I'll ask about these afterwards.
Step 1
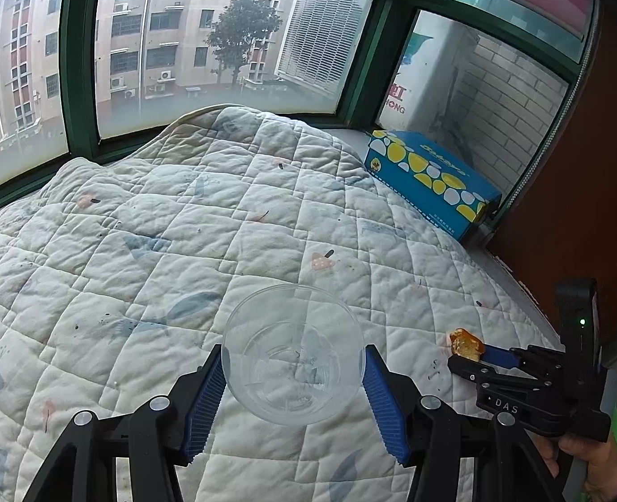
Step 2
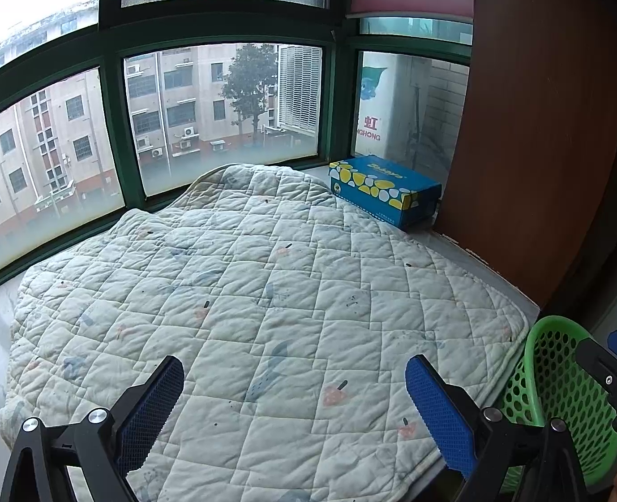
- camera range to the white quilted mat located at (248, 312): 14.2 in
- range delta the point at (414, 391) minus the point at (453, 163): -14.7 in
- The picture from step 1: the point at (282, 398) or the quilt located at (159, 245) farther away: the quilt located at (159, 245)
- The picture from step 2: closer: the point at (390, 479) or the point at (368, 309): the point at (390, 479)
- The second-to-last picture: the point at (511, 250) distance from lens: 15.2 in
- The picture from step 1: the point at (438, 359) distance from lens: 9.3 in
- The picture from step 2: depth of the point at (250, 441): 8.7 in
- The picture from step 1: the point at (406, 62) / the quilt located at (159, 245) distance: 35.9 in
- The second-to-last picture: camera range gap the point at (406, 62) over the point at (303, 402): 22.8 in
